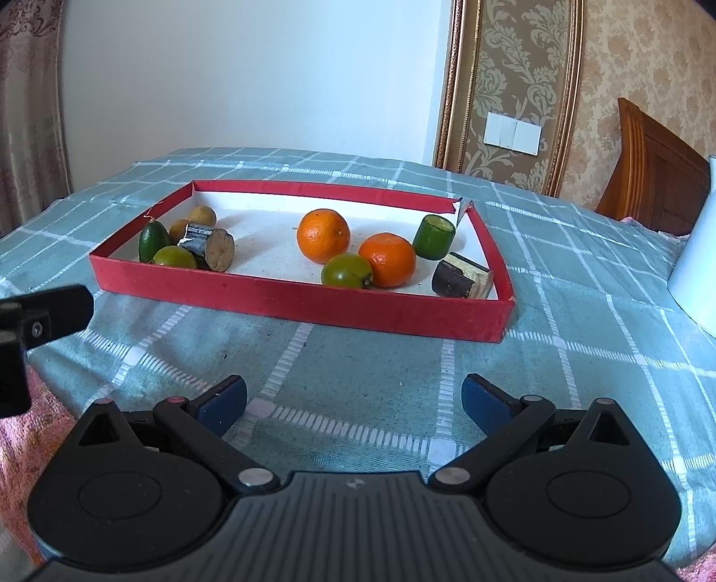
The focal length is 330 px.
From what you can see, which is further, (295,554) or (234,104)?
(234,104)

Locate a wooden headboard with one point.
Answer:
[657, 179]

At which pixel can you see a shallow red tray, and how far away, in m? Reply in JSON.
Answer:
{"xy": [291, 298], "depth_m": 0.198}

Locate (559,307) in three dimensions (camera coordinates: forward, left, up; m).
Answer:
(0.255, -0.179, -0.009)

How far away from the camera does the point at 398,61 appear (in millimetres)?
725

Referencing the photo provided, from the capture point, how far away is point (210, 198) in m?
0.356

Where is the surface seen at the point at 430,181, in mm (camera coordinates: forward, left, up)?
(521, -125, 192)

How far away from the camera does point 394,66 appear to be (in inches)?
28.95

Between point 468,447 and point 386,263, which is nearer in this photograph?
point 468,447

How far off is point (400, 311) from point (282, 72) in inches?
33.19

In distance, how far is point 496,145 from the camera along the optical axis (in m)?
0.780

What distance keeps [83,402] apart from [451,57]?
0.911 m

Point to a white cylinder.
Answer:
(696,272)

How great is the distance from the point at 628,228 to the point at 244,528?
806mm

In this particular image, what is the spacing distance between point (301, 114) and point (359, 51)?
239mm

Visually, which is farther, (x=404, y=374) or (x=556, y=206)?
(x=556, y=206)

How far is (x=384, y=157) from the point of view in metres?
0.884

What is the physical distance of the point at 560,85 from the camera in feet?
2.187

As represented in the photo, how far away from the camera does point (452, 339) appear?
8.32 inches

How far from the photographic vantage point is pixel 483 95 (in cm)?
70.2
